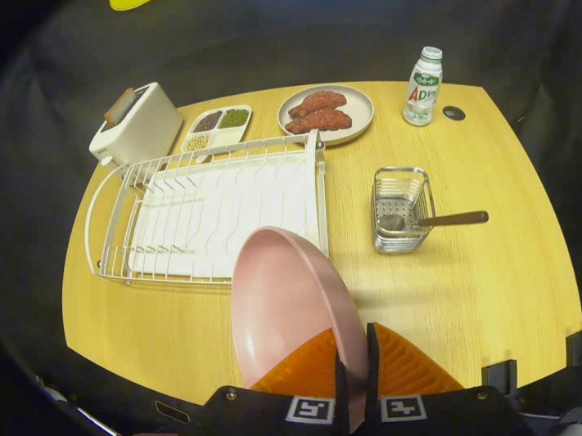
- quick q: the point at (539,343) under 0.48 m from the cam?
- Yes
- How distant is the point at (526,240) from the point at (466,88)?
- They're about 0.490 m apart.
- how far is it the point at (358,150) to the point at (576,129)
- Estimated: 0.663 m.
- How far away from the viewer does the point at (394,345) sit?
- 0.103 m from the camera.
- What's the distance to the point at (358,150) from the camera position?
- The point at (358,150) sits about 0.475 m away.
